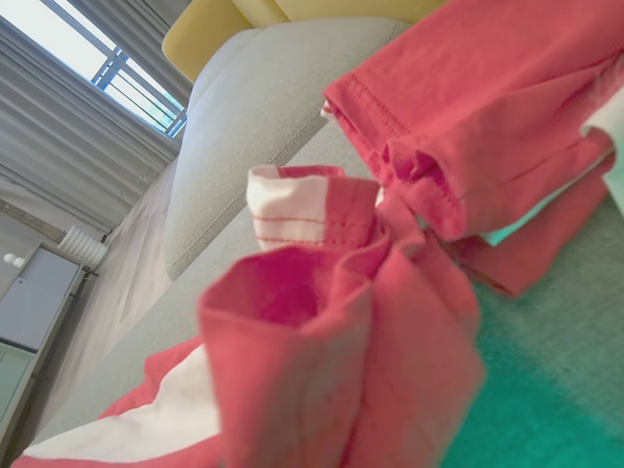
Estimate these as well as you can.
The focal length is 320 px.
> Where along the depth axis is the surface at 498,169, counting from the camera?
approx. 9.3 centimetres
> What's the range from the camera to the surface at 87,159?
approx. 327.3 centimetres
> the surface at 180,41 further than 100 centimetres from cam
yes
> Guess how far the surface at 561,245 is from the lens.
approx. 9.3 centimetres
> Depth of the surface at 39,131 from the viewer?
approx. 306.3 centimetres
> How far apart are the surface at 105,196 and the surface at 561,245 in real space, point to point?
approx. 407.5 centimetres
